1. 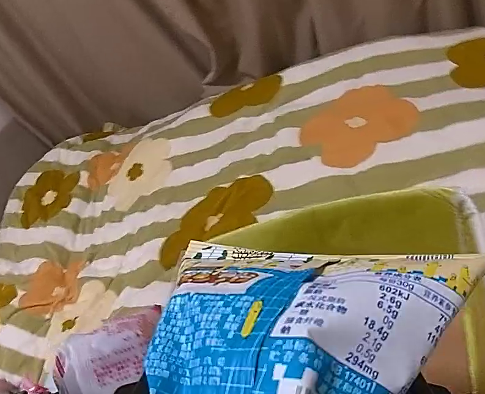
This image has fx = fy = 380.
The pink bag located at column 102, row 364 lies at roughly 16 centimeters from the camera.
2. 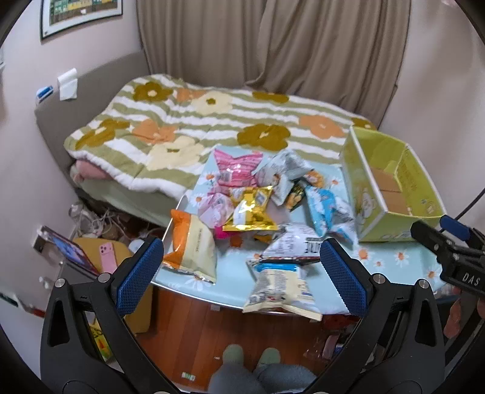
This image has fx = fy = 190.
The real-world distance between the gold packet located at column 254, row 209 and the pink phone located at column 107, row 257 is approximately 68 centimeters.
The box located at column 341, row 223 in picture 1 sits 30 centimeters from the camera.
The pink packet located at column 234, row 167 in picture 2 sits 40 centimeters from the camera.
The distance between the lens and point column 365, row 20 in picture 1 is 114 centimeters.
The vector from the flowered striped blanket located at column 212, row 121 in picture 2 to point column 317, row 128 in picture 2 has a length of 62 centimeters.
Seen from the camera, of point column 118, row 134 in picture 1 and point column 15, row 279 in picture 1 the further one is point column 118, row 134 in picture 1.
